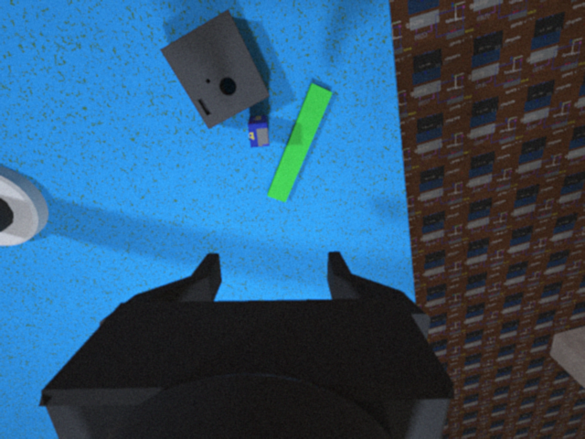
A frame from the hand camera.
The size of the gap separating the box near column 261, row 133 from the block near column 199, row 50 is 10 millimeters.
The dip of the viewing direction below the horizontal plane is 63°.
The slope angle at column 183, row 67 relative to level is 0°.
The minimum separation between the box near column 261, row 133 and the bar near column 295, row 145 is 23 millimeters.
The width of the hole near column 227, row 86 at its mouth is 15 millimeters.
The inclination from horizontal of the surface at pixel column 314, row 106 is 0°.
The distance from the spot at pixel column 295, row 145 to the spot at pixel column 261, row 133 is 62 millimeters.
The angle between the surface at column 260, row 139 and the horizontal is 0°.
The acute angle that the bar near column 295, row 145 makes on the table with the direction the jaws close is 67°.
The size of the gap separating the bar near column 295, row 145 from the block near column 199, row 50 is 36 millimeters.
